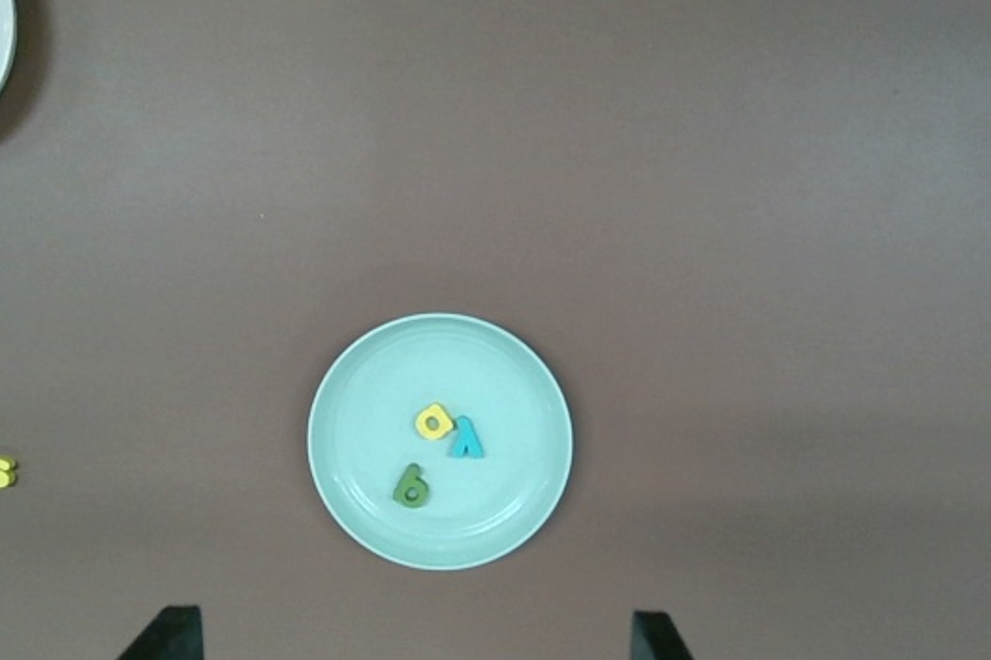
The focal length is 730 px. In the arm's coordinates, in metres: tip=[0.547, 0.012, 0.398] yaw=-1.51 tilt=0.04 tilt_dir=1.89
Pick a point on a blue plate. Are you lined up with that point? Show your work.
Blue plate: pixel (463, 363)
Where the gripper would land: (473, 374)
Gap right in the image ≈ -0.007 m
Gap up in the image ≈ 0.008 m
Image right, in the arm's axes = (cos(yaw), sin(yaw)) = (cos(-1.51), sin(-1.51)) = (0.061, -0.998)
Image up, in the arm's axes = (-sin(yaw), cos(yaw)) = (0.998, 0.061)
Move = gap right · image right + gap up · image up = -0.007 · (0.061, -0.998) + 0.008 · (0.998, 0.061) = (0.008, 0.007) m
New position = tip + move = (0.547, 0.012) + (0.008, 0.007) = (0.555, 0.019) m
Length of the move = √(0.008² + 0.007²) = 0.011 m
Lined up (within 0.02 m)? 0.011 < 0.02, so yes
